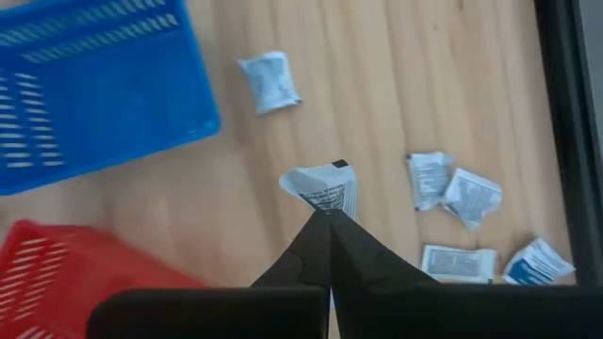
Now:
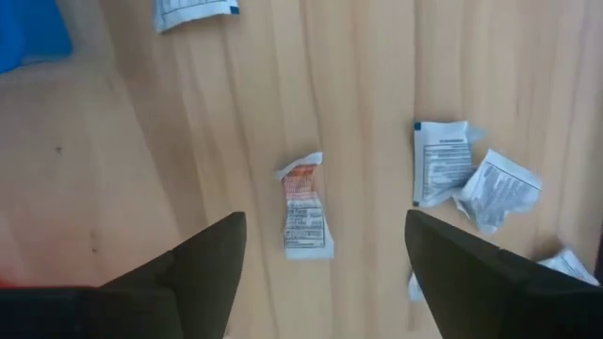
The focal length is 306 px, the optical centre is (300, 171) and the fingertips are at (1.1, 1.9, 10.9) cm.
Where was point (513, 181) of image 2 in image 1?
[480, 188]
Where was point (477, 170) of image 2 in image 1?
[451, 182]
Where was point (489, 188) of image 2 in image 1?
[464, 194]
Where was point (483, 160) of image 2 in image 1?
[455, 175]
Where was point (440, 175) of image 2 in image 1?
[429, 187]
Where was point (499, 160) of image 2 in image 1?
[467, 175]
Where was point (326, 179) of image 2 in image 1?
[356, 194]
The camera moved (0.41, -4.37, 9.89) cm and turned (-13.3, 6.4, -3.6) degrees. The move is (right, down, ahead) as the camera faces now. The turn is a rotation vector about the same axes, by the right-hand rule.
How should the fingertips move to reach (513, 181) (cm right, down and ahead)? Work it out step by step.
Same point in image 1: (480, 188)
Lens distortion: small
Without the rotation = (480, 188) rotated by (13.3, -6.4, 3.6) degrees = (439, 127)
Shift in x = 439 - 513 = -74 px
Pixels from centre = 439 - 300 = 139 px
Depth = (focal length * move right - pixels from centre * move ahead) / shift = (306 * 0.41 - 139 * 9.89) / (-74) = (125.46 - 1374.71) / (-74) = -1249.25 / (-74) = 16.9 cm
Right of the camera = (x - centre x) * depth / focal length = (513 - 300) * 16.9 / 306 = 11.8 cm
Down from the camera = (y - centre y) * depth / focal length = (181 - 171) * 16.9 / 306 = 0.6 cm
From the fingertips = (right, down, depth) - fingertips = (11.8, 0.6, 16.9) - (1.1, 1.9, 10.9) = (10.7, -1.3, 6.0) cm
Between the fingers? no
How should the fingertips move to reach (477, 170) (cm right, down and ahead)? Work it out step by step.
Same point in image 1: (451, 182)
Lens distortion: small
Without the rotation = (451, 182) rotated by (13.3, -6.4, 3.6) degrees = (414, 120)
Shift in x = 414 - 477 = -63 px
Pixels from centre = 414 - 300 = 114 px
Depth = (focal length * move right - pixels from centre * move ahead) / shift = (306 * 0.41 - 114 * 9.89) / (-63) = (125.46 - 1127.46) / (-63) = -1002 / (-63) = 15.9 cm
Right of the camera = (x - centre x) * depth / focal length = (477 - 300) * 15.9 / 306 = 9.2 cm
Down from the camera = (y - centre y) * depth / focal length = (170 - 171) * 15.9 / 306 = -0.1 cm
From the fingertips = (right, down, depth) - fingertips = (9.2, -0.1, 15.9) - (1.1, 1.9, 10.9) = (8.1, -2.0, 5.0) cm
Between the fingers? no
